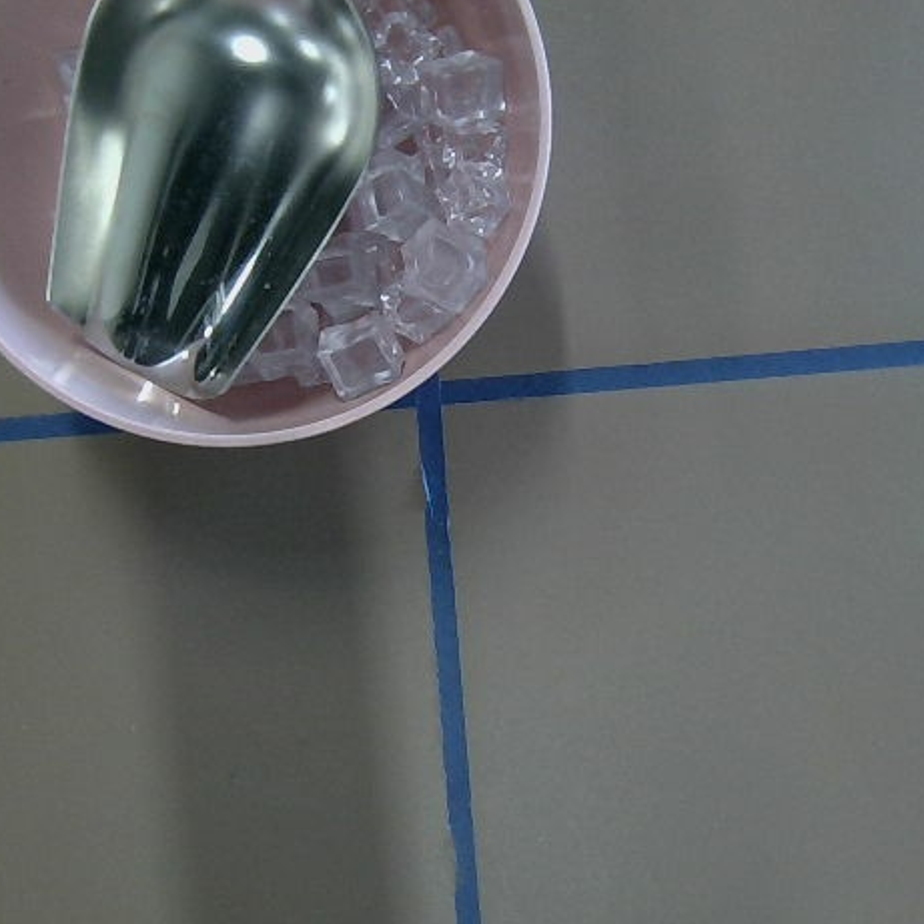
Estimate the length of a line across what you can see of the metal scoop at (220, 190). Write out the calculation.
Physical span ≈ 9.5 cm
Opposite edges: (62, 171), (344, 206)
Span in the image = √((344 − 62)² + (206 − 171)²) = 284 px
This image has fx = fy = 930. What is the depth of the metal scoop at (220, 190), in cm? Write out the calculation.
Distance = focal length × physical span / span in the image = 930 × 9.5 / 284 = 31.1 cm
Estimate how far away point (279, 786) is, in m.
0.388
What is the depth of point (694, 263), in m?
0.382
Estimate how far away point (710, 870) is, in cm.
38.5
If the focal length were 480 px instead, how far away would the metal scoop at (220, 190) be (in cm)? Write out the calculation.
Distance = focal length × physical span / span in the image = 480 × 9.5 / 284 = 16.1 cm
